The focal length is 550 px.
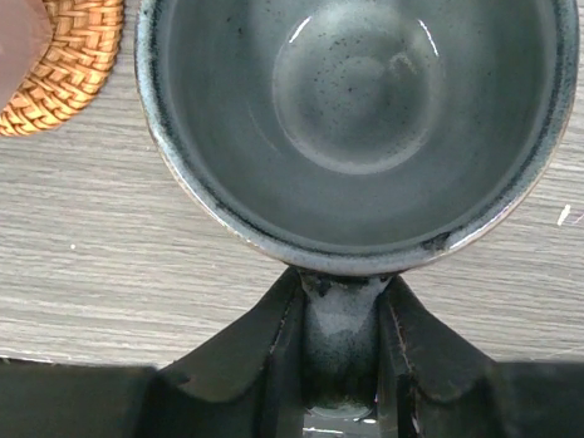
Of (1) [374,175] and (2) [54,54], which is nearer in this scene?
(1) [374,175]

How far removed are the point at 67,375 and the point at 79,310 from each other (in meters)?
0.217

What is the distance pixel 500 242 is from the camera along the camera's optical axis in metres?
0.204

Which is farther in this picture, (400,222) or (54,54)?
(54,54)

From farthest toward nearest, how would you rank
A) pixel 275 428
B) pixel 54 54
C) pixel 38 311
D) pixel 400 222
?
pixel 38 311
pixel 54 54
pixel 400 222
pixel 275 428

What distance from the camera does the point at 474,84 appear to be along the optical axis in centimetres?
11.3

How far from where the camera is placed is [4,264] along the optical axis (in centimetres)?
23.3

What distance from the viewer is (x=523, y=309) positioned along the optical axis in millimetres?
212

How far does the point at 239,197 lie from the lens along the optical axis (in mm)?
106

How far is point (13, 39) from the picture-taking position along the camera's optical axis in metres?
0.157

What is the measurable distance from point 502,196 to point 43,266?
0.640 feet

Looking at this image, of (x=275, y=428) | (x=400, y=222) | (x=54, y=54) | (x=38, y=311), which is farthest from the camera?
(x=38, y=311)

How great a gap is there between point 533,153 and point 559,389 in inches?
2.83

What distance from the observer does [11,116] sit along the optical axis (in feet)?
0.672

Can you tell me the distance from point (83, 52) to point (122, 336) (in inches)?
4.60

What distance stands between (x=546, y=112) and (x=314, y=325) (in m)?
0.064

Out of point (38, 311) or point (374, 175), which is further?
point (38, 311)

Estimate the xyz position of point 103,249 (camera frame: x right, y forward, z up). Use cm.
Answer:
(-7.4, 22.5, -1.2)

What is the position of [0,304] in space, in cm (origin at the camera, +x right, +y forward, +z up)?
(-12.1, 24.1, -3.6)

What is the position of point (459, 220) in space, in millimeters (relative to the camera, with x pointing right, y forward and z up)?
(32, 101, 0)

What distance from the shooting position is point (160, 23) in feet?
0.321

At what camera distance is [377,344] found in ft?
0.389

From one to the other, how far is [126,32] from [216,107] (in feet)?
0.336
